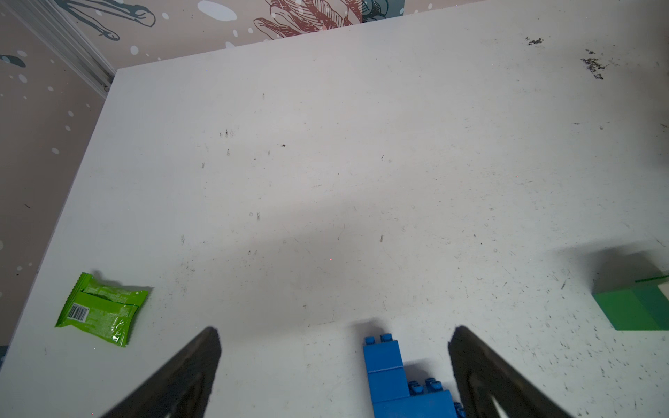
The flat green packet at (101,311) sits 11.8 inches from the gripper's fingertips.
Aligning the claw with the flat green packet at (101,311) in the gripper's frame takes 9.8 inches to the left and 4.8 inches down.
